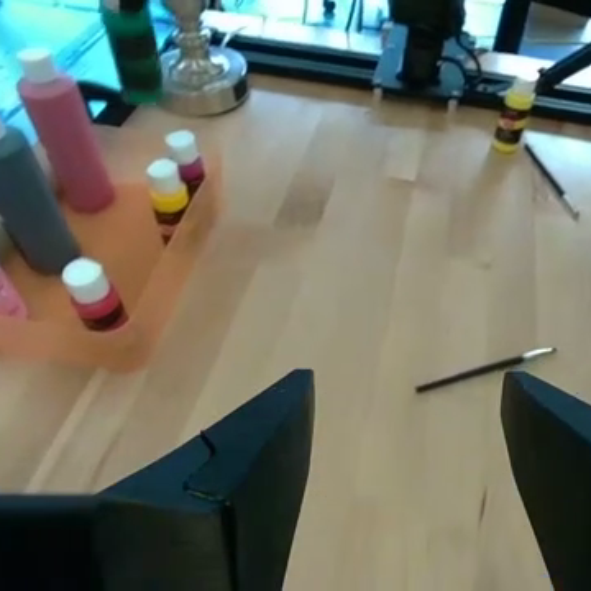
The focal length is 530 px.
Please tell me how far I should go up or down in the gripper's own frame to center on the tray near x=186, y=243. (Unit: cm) down by 6.4
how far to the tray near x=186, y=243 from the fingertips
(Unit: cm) 42.9
